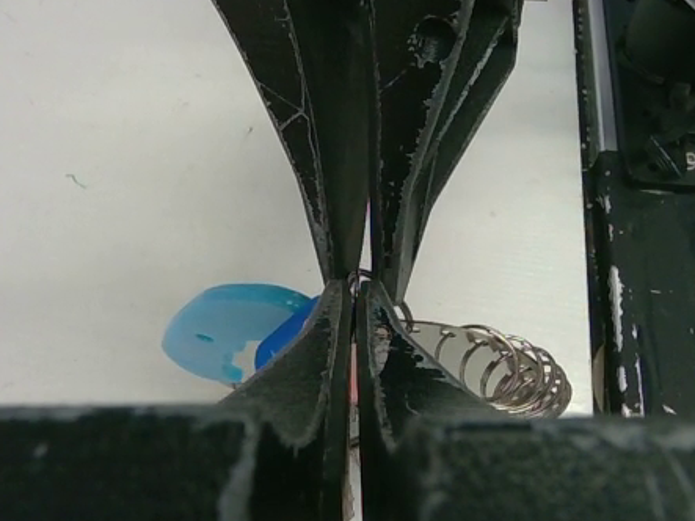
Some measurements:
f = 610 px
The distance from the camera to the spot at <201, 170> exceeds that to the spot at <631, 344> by 64 millimeters.
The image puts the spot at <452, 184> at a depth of 360 millimeters.
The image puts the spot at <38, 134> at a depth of 396 millimeters.
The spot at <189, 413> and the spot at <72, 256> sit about 353 millimeters from each other.
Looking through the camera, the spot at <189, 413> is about 35 millimeters away.
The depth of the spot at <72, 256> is 355 millimeters.
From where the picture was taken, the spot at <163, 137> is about 388 millimeters away.
